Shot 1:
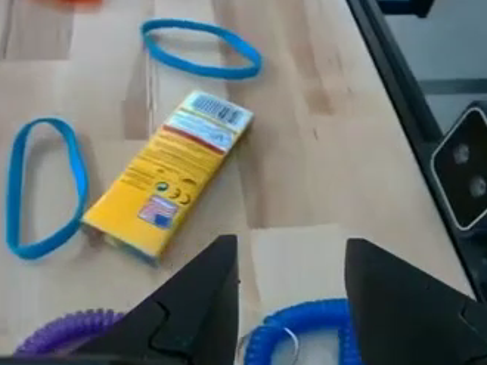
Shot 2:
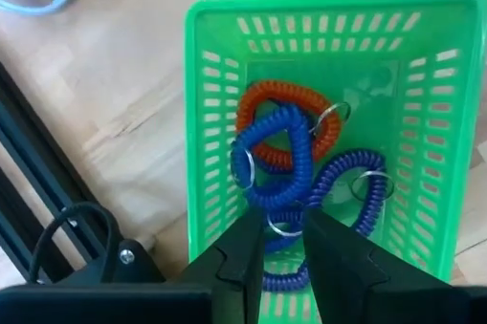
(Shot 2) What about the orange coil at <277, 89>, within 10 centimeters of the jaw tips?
Yes

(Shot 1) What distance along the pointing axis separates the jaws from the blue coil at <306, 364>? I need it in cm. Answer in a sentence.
That'd be 5.2 centimeters.

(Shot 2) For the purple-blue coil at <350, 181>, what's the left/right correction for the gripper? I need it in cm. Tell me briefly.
Best guess: 4.6 centimeters to the right.

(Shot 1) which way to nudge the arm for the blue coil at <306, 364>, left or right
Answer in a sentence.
Pretty sure it's right.

